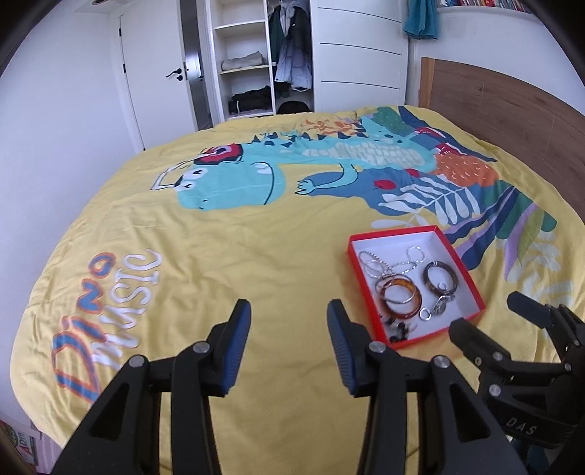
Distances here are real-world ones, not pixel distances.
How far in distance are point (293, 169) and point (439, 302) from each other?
0.52 meters

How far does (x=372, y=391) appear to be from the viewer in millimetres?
67

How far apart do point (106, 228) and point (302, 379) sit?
2.199ft

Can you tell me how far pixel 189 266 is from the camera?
406mm

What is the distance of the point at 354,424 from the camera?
8.01 inches

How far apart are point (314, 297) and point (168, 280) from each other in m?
0.27

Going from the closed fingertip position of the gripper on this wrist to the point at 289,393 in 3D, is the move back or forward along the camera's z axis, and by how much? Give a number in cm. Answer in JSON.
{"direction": "forward", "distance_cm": 11.0}

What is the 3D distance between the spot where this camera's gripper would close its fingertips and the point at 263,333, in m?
0.20

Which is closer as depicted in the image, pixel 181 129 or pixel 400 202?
pixel 400 202

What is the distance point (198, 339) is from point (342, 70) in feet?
5.54

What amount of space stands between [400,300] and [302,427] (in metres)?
0.24

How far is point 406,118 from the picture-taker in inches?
33.86

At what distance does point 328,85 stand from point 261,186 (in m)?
1.21

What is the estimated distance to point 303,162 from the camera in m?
0.67

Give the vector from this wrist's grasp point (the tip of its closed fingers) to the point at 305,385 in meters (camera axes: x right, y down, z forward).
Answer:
(0.021, 0.144, 0.117)

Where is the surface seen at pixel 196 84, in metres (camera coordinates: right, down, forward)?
(-0.801, -1.398, 1.440)

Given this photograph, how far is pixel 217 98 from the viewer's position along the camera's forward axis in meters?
1.23

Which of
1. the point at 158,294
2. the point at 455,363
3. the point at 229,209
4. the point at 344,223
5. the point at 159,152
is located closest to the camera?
the point at 455,363

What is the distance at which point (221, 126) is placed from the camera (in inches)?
40.84

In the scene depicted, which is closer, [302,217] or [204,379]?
[204,379]

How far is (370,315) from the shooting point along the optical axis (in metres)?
0.31

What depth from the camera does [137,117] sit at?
161.4 centimetres

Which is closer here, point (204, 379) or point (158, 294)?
point (204, 379)

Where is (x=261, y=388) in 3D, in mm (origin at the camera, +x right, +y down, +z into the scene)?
(-35, 183, 247)

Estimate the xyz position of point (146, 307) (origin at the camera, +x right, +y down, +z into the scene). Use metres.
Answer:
(-0.257, 0.110, 0.332)

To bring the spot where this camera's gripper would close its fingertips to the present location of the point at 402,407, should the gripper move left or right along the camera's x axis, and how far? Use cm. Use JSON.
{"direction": "right", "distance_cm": 3.5}

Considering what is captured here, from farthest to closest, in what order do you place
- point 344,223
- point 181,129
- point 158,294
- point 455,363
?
point 181,129
point 344,223
point 158,294
point 455,363
